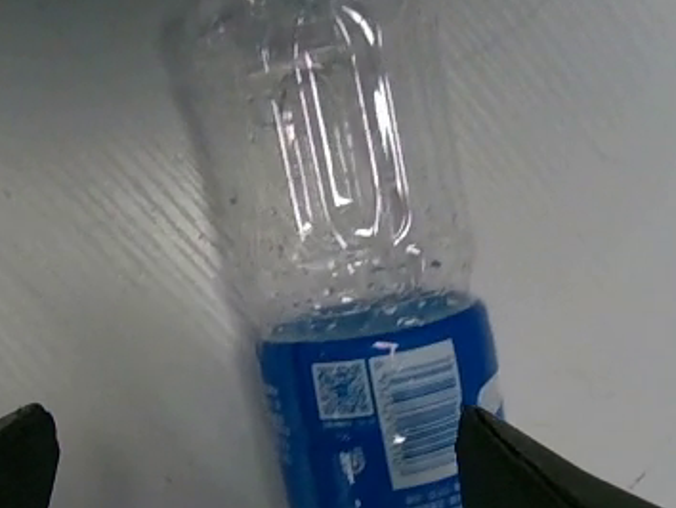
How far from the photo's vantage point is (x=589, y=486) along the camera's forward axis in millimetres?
101

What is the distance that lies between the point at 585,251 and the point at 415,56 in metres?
0.084

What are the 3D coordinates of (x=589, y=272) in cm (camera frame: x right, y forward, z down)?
(8.3, 25.4, 0.7)

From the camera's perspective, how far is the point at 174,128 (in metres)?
0.228

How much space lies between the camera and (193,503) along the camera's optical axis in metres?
0.224

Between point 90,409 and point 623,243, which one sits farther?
point 623,243

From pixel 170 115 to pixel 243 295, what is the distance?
0.191 ft

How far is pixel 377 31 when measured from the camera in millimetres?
242

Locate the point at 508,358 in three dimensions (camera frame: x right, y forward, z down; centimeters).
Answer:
(5.6, 24.7, 3.4)

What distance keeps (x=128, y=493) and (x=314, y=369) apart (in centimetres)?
8.7

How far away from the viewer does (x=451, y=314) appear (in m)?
0.181

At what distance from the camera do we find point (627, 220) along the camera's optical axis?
0.845ft

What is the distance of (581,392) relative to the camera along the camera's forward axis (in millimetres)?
252

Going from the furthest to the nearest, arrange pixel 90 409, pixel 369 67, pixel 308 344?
pixel 369 67 → pixel 90 409 → pixel 308 344

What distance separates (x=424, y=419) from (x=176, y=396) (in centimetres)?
8.6

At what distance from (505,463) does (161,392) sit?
0.134 metres

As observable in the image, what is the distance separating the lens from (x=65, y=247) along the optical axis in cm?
22.0

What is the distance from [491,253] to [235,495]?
0.113 metres

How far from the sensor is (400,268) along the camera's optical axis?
0.241m

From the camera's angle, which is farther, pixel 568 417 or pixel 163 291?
pixel 568 417

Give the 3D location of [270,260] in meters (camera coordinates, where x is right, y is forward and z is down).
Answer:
(-0.021, 0.232, 0.002)

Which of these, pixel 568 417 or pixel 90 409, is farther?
pixel 568 417

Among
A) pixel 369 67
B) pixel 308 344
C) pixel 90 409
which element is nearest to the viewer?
pixel 308 344
